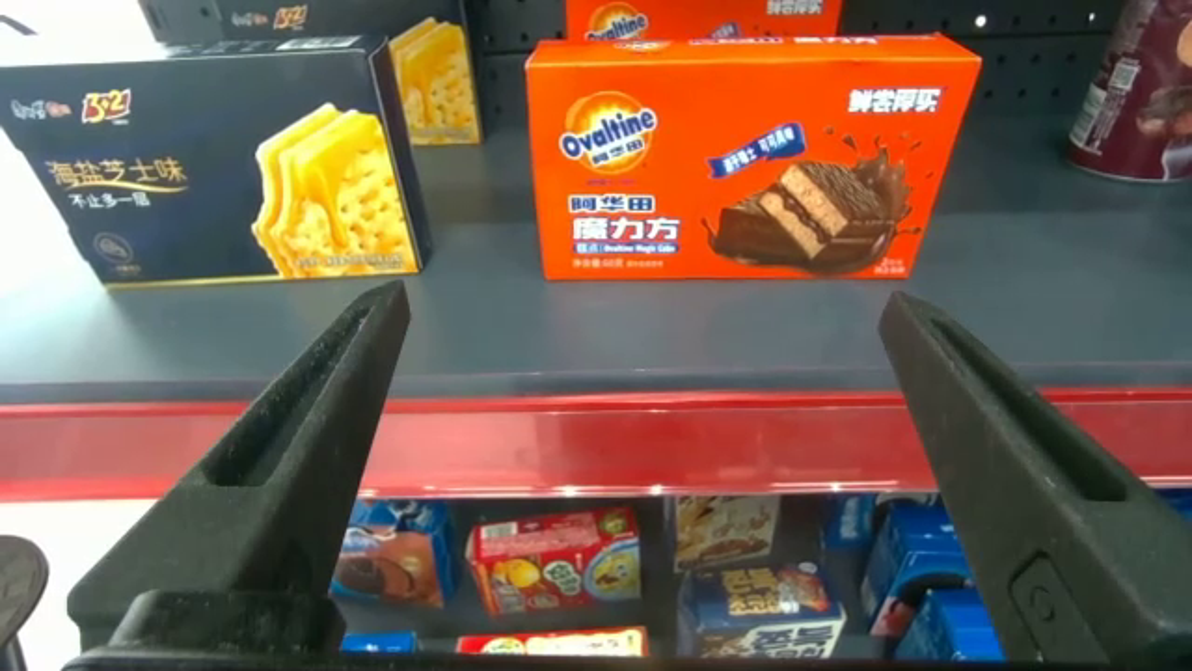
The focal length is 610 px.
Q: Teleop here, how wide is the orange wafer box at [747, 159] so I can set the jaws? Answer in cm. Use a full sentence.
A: The true width of the orange wafer box at [747, 159] is 10.2 centimeters.
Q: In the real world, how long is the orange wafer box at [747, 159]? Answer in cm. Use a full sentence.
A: Based on the photo, the length of the orange wafer box at [747, 159] is estimated at 17.2 centimeters.
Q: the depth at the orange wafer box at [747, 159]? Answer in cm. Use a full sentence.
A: The orange wafer box at [747, 159] appears at a camera distance of 25.5 centimeters.
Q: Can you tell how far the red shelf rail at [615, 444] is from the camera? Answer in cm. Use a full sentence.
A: In camera coordinates, the red shelf rail at [615, 444] has a depth of 23.7 centimeters.
